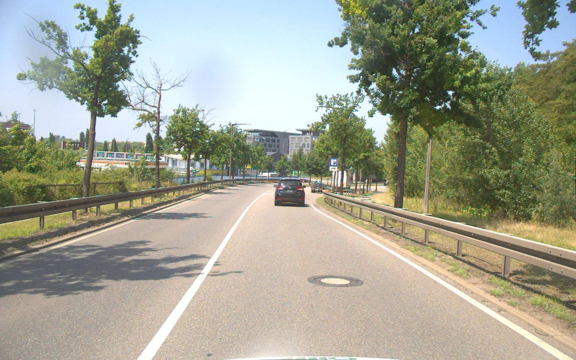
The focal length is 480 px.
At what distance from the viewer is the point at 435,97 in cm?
1785

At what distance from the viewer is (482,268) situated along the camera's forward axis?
8.33m

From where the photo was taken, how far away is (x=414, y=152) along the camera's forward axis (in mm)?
36142

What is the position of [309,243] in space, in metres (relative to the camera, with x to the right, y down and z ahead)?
(0.40, 1.51, 11.49)

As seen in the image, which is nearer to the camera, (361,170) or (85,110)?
(85,110)

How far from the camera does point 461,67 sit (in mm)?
15236

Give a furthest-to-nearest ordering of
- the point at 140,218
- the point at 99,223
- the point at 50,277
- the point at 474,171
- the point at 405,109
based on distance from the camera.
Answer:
the point at 474,171
the point at 140,218
the point at 405,109
the point at 99,223
the point at 50,277

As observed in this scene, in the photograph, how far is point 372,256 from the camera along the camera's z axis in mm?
9942

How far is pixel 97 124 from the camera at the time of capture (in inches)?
631

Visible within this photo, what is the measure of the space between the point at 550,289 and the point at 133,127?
1063 inches

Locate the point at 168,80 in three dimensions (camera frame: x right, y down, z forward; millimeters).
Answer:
(-7246, -5346, 28141)

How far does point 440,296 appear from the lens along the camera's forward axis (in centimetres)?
649

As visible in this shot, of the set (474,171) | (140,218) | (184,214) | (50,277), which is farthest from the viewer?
(474,171)

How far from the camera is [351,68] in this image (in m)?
16.1

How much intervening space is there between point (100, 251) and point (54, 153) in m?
20.2

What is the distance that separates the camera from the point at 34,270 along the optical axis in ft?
25.7

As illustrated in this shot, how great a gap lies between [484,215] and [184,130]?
25.0 meters

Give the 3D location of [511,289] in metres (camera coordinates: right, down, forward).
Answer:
(2.97, 1.45, 6.56)

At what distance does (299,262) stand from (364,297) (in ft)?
9.17

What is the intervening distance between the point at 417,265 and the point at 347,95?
68.5 feet

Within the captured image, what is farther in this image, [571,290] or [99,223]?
[99,223]

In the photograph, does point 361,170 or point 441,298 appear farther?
point 361,170

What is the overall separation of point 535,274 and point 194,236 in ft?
26.1
